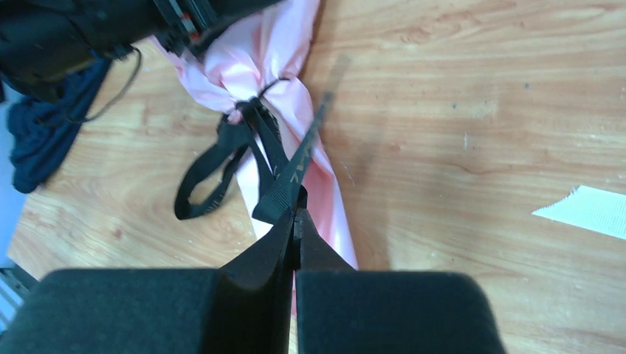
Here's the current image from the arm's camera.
The estimated depth of the spot at x=289, y=226 from the camera is 11.5 centimeters.
The estimated depth of the spot at x=551, y=213 from the camera is 18.9 centimeters.
The estimated depth of the spot at x=433, y=223 from the camera is 22.1 centimeters.
The estimated depth of the spot at x=519, y=145 from the camera is 20.6 centimeters.
The estimated depth of the spot at x=365, y=52 from the camera is 28.5 centimeters.
The estimated depth of the spot at x=368, y=77 from the camera is 27.7 centimeters.
From the viewpoint of this photo, the spot at x=250, y=19 is 31.0 centimeters away.
Between the spot at x=365, y=52 and the spot at x=551, y=213, the distance is 19.0 centimeters.
